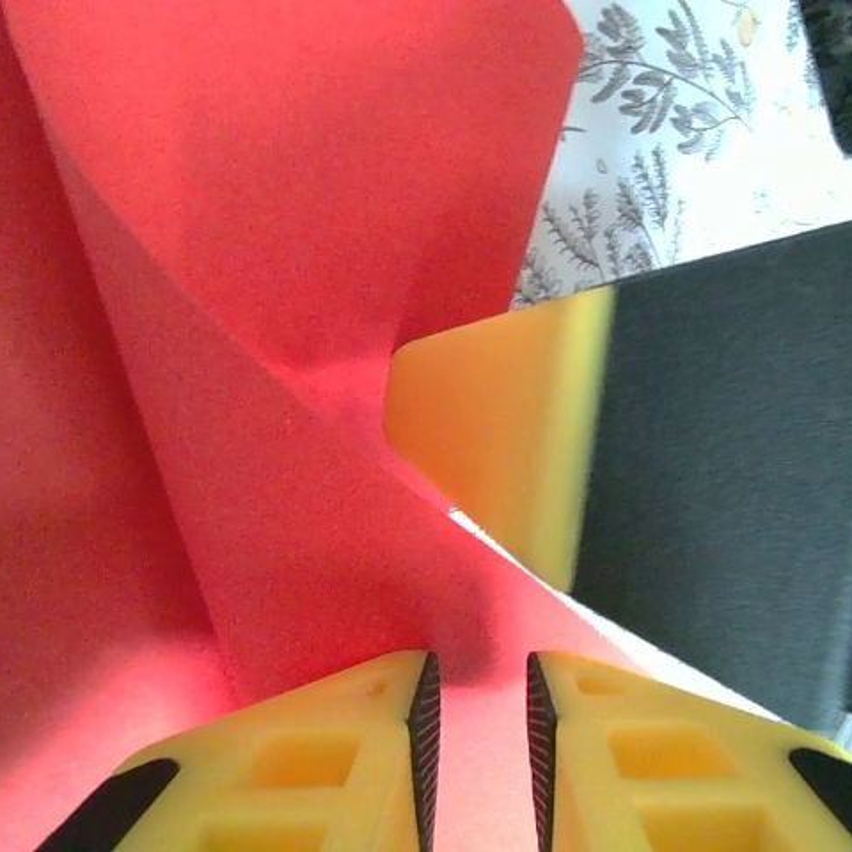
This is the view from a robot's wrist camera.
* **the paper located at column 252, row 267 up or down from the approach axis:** up
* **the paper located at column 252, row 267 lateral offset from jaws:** 33 mm to the left
